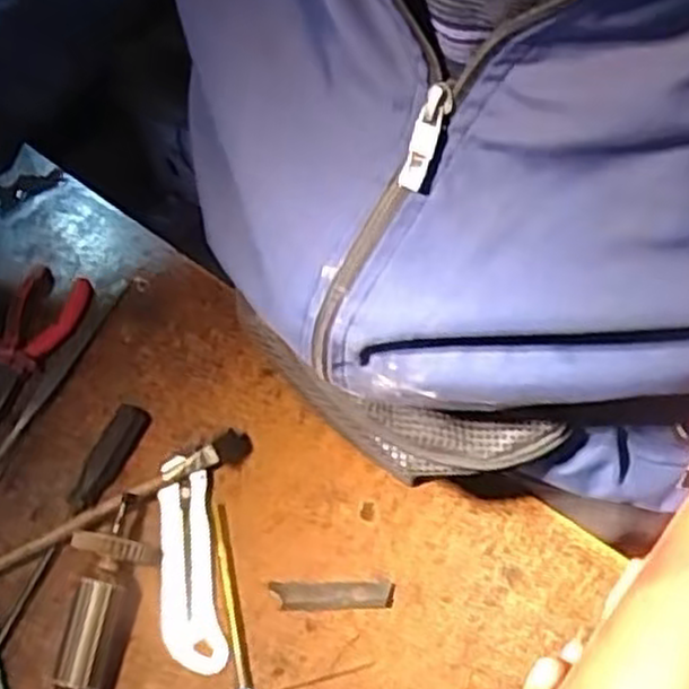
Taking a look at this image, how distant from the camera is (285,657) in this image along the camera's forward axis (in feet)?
1.73

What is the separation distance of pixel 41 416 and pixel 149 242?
6.04 inches

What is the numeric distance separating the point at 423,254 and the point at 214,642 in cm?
32.3

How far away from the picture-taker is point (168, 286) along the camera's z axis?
2.098 feet

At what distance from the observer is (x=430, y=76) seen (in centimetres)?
28.5

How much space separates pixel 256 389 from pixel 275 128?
302 mm

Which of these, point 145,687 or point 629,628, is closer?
point 629,628

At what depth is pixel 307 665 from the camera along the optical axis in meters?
0.53

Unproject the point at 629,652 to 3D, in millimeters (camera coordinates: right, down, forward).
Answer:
(98, 107, 318)

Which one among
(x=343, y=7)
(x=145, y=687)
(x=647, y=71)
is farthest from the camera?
(x=145, y=687)

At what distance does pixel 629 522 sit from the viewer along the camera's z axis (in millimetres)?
529

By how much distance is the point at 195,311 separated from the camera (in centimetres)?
63.0

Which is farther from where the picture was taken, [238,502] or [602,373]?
[238,502]

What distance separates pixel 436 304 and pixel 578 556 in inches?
12.04

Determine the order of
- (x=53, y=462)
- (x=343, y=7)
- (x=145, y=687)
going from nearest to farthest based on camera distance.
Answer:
(x=343, y=7)
(x=145, y=687)
(x=53, y=462)

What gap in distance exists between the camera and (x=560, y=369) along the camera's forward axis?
0.33 meters

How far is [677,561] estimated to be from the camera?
32.8cm

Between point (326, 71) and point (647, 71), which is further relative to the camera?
point (326, 71)

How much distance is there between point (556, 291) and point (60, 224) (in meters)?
0.48

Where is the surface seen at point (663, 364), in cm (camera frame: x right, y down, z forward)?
(11.0, 0.6, 31.4)

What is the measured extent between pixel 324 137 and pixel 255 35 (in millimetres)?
48

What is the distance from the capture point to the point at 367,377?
1.140 feet

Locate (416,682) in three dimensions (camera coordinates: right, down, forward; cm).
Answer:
(4.1, 19.5, 52.2)
